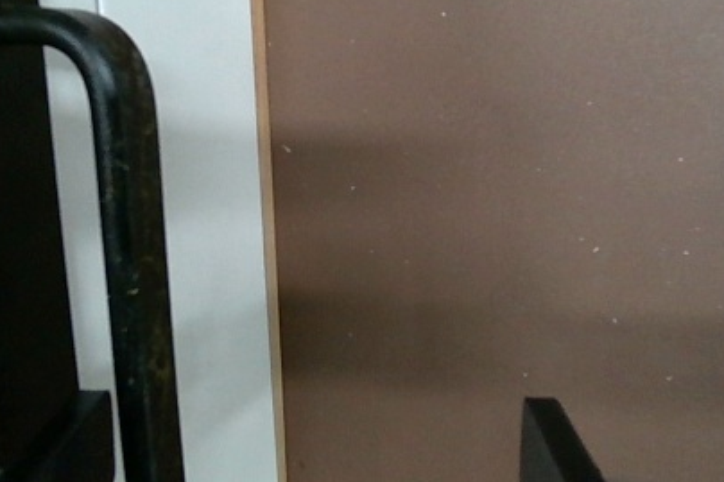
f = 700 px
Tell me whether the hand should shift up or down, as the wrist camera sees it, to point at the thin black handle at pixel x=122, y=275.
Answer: up
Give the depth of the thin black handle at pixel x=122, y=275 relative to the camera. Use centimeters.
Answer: 13
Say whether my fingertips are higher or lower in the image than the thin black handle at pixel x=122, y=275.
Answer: lower
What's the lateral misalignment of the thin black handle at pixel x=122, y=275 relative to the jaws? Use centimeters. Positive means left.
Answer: 3
